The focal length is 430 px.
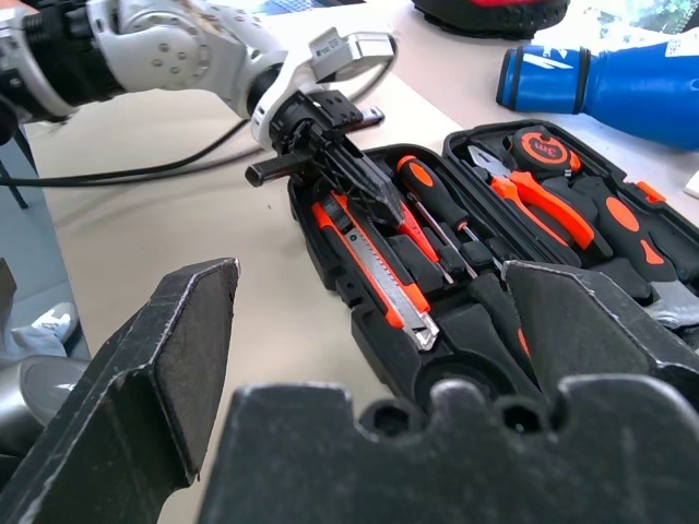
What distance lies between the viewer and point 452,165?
0.35 m

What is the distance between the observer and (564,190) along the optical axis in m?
0.35

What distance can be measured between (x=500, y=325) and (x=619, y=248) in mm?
128

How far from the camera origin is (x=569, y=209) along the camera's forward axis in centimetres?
32.1

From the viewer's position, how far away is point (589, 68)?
16.81 inches

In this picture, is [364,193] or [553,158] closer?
[364,193]

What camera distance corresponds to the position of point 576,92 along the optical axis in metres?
0.43

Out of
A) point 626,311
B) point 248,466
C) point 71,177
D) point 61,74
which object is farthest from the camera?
point 71,177

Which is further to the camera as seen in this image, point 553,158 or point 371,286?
point 553,158

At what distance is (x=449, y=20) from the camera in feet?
1.81

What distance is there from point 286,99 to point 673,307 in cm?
27.9

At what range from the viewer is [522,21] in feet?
1.78

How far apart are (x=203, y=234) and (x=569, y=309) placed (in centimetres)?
26.4

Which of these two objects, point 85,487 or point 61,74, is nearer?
point 85,487

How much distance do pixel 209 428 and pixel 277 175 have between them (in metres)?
0.22

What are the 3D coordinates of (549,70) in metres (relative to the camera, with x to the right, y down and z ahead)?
(0.209, -0.194, 0.432)

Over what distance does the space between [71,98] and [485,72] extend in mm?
431

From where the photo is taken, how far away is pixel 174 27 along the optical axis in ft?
0.82

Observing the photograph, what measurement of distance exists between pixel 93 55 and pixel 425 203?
9.26 inches

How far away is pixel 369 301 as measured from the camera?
25.4 centimetres

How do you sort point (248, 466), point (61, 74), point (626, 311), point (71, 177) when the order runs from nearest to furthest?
point (248, 466) < point (626, 311) < point (61, 74) < point (71, 177)

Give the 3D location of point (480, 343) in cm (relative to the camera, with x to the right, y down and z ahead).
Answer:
(7.8, 4.7, 24.6)

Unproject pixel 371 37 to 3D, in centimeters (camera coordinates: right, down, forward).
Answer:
(1.7, -13.6, 25.9)
